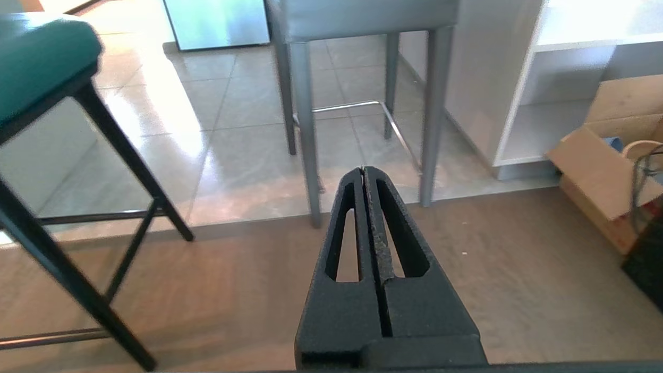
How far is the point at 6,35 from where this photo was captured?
480 mm

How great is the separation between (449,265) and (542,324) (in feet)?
0.772

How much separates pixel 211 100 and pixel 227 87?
150mm

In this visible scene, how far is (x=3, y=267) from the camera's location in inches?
37.29

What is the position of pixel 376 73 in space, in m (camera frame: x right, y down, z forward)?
(0.249, -0.617, 1.869)

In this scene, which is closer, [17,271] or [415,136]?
[17,271]

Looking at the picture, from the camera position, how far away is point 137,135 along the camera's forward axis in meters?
1.465

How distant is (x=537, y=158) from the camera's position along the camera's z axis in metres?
1.009

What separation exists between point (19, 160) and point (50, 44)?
2.607 feet

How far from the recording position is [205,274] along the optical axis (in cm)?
89.7

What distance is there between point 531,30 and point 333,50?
61.22 inches

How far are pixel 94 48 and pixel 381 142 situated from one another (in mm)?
962

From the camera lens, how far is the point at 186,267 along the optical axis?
0.918 meters

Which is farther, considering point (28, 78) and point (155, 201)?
point (155, 201)

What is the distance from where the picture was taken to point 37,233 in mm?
514

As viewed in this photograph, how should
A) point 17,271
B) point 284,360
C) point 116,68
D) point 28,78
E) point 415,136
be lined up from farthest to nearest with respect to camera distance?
point 116,68 > point 415,136 > point 17,271 > point 284,360 > point 28,78

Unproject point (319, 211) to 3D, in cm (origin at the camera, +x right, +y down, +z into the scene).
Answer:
(-3.4, 7.2, 97.2)

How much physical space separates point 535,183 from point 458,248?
41.4cm

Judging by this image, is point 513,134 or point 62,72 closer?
point 62,72

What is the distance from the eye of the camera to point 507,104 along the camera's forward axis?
0.911 meters

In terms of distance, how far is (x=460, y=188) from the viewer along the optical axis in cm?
109.8

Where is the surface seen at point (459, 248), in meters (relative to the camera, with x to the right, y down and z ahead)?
(0.346, 0.169, 0.914)

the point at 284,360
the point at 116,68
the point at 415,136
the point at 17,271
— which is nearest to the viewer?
the point at 284,360
